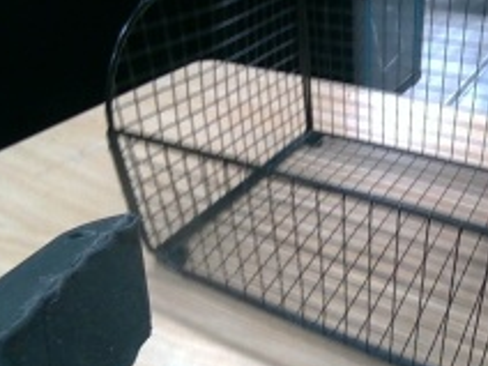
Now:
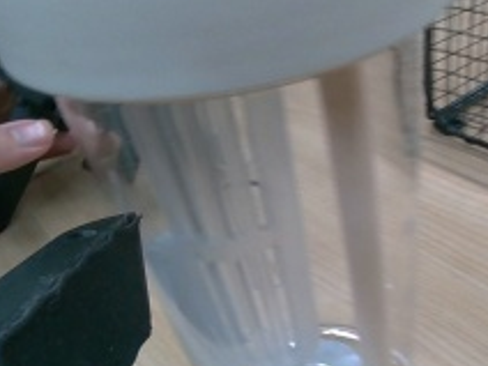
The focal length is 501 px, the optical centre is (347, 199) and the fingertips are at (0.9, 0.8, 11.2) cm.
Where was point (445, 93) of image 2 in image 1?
[174, 212]
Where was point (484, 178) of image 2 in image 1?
[199, 319]
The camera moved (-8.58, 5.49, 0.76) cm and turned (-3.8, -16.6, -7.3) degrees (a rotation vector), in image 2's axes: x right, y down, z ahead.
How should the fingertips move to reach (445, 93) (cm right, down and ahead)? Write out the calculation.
In image 1: (174, 212)
Lens distortion: small
Corrected for the turn = (174, 212) rotated by (3.8, 16.6, 7.3) degrees = (327, 167)
Disparity in x = 327 - 445 = -118 px
Pixels from centre = 327 - 347 = -20 px
Depth = (focal length × move right - pixels from centre × move ahead) / disparity = (501 × (-8.58) - (-20) × 0.76) / (-118) = (-4298.58 - (-15.2)) / (-118) = -4283.38 / (-118) = 36.3 cm
Right of the camera = (x - centre x) × depth / focal length = (445 - 347) × 36.3 / 501 = 7.1 cm
Down from the camera = (y - centre y) × depth / focal length = (93 - 199) × 36.3 / 501 = -7.7 cm
From the fingertips = (right, down, depth) - fingertips = (7.1, -7.7, 36.3) - (0.9, 0.8, 11.2) = (6.2, -8.5, 25.1) cm
Is that point where the fingertips would close? no
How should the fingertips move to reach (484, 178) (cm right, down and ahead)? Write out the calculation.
In image 1: (199, 319)
Lens distortion: small
Corrected for the turn = (199, 319) rotated by (3.8, 16.6, 7.3) degrees = (338, 270)
Disparity in x = 338 - 484 = -146 px
Pixels from centre = 338 - 347 = -9 px
Depth = (focal length × move right - pixels from centre × move ahead) / disparity = (501 × (-8.58) - (-9) × 0.76) / (-146) = (-4298.58 - (-6.84)) / (-146) = -4291.74 / (-146) = 29.4 cm
Right of the camera = (x - centre x) × depth / focal length = (484 - 347) × 29.4 / 501 = 8.0 cm
Down from the camera = (y - centre y) × depth / focal length = (178 - 199) × 29.4 / 501 = -1.2 cm
From the fingertips = (right, down, depth) - fingertips = (8.0, -1.2, 29.4) - (0.9, 0.8, 11.2) = (7.1, -2.0, 18.2) cm
Is that point where the fingertips would close? no
